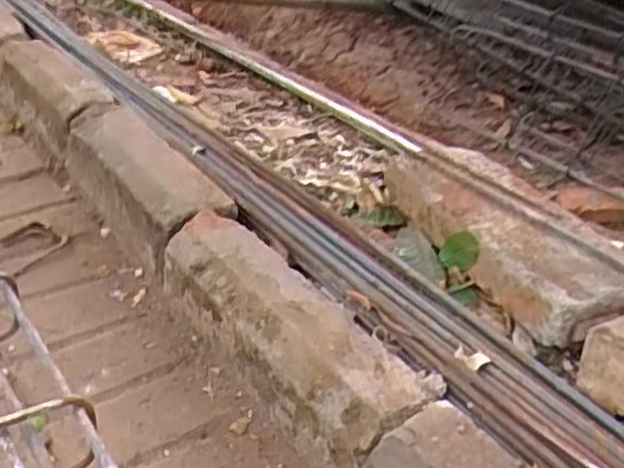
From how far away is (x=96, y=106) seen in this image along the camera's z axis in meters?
1.145

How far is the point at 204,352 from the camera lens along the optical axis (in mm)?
850

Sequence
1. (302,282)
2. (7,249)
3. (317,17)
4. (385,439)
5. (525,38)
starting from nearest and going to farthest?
(385,439)
(302,282)
(7,249)
(525,38)
(317,17)

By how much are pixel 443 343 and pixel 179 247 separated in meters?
0.346

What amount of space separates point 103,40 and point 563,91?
116.4 centimetres

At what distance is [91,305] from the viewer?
0.908m

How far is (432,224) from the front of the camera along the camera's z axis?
37.05 inches

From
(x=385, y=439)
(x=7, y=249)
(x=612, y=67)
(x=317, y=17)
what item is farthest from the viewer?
(x=317, y=17)

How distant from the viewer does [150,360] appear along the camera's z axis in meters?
0.835

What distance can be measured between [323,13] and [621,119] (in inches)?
38.15

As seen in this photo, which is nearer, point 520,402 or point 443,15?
point 520,402

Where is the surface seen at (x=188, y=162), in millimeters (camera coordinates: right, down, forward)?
(-184, -106, 1044)

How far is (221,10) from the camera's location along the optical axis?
2.043m

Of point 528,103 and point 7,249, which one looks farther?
point 528,103

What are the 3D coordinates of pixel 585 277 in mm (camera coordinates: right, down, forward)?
(306, 48, 798)

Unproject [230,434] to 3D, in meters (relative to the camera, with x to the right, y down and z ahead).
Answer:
(-0.089, 0.217, 0.762)

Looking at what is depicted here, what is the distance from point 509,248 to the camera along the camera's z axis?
2.772 ft

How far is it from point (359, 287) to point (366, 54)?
1463mm

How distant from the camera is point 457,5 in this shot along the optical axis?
2.360 metres

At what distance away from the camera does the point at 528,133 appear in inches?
72.27

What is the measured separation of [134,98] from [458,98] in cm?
109.5

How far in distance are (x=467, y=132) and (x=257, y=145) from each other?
80.3 cm

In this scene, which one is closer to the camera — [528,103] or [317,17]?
[528,103]
